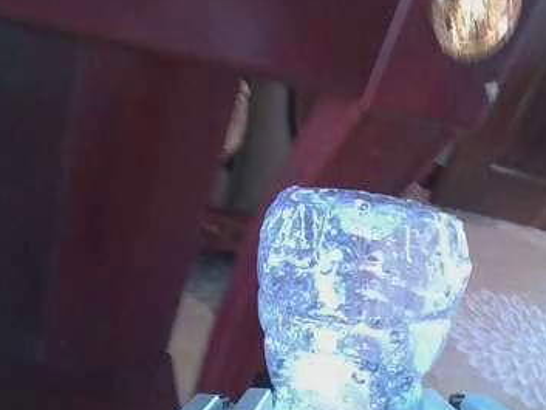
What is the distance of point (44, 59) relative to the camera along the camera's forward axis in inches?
25.54

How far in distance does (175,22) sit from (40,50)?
45.3cm

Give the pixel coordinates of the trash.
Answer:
[354,311]

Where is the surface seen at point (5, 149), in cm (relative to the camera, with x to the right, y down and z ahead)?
(-29.3, -6.0, 68.4)

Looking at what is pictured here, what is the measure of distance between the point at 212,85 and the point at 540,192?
156.2 cm

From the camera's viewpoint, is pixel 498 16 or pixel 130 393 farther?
pixel 130 393

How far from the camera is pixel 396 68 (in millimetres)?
280

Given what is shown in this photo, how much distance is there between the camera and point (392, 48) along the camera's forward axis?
274mm

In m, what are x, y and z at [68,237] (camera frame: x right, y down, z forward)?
(-0.250, 0.041, 0.757)

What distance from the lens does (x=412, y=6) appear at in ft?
0.873

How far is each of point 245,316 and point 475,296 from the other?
3.928 feet

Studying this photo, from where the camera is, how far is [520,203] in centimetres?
195.6

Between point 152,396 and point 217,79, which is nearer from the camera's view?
point 217,79

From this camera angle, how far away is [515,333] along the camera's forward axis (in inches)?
54.96

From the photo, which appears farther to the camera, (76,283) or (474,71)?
(76,283)

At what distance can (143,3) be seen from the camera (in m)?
0.241

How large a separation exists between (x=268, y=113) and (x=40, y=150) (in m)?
0.447

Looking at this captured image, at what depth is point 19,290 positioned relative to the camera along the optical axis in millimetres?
774
